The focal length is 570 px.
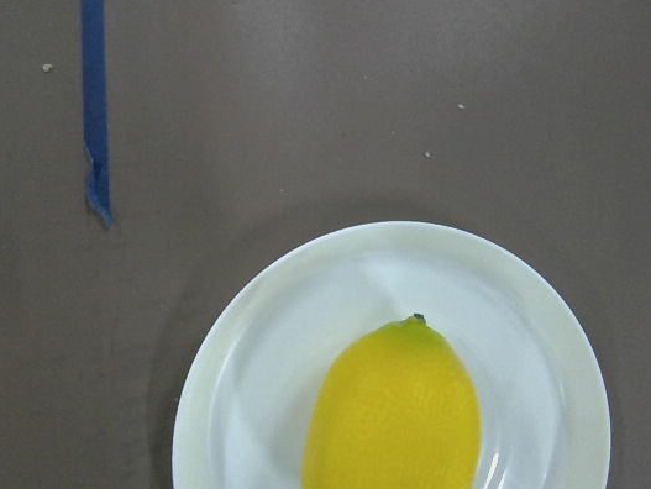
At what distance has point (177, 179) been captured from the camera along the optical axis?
246mm

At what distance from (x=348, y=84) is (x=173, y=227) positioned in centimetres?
10.1

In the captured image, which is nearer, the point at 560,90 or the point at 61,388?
the point at 61,388

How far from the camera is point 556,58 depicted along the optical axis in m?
0.276

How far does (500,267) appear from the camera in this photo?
253mm

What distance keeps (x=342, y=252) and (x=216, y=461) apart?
102 mm

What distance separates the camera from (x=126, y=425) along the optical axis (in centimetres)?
24.2

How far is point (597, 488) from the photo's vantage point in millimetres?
257

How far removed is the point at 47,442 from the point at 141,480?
42 millimetres

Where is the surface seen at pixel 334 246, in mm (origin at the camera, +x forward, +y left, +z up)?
(241, -4, -1)

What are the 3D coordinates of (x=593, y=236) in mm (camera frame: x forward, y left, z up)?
(277, -126, 4)

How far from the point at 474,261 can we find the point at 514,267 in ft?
0.055

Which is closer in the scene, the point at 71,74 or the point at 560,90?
the point at 71,74

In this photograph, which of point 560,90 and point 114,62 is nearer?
point 114,62

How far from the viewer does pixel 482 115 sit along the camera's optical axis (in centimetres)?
26.9

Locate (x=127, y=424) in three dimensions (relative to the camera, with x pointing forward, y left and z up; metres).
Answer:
(0.242, 0.084, -0.076)

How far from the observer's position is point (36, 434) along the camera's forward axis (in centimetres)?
23.6

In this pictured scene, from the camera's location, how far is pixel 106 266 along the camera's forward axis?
241 mm

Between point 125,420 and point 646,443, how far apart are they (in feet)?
0.787

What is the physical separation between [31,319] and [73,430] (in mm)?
50

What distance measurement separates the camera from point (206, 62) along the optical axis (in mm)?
249
